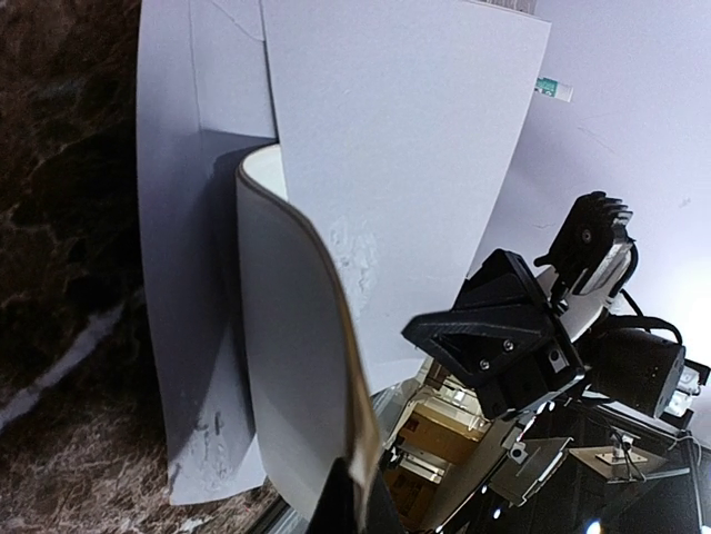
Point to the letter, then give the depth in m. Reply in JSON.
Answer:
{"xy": [290, 368], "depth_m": 0.093}

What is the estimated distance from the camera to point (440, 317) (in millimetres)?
189

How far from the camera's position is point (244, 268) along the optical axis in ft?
0.306

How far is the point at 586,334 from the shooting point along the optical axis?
24.4cm

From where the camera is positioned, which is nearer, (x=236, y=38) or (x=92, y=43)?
(x=92, y=43)

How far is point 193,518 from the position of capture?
13.9cm

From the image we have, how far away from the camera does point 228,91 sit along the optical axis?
7.5cm

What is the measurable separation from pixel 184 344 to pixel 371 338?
97mm

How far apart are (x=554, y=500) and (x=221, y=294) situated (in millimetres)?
5198

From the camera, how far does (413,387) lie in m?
0.753

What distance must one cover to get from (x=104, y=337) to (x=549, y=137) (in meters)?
0.735

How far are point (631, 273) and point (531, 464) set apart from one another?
0.835m

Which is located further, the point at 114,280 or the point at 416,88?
the point at 416,88

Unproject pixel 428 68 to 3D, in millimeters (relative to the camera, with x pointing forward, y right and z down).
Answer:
(98, 24, -57)

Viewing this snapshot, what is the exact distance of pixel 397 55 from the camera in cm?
9.2

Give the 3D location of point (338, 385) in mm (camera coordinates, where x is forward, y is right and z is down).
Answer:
(79, -2, 25)

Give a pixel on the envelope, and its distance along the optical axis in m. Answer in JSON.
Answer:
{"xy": [389, 167], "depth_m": 0.118}

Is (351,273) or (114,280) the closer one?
(114,280)

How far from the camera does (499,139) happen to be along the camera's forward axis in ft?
0.404
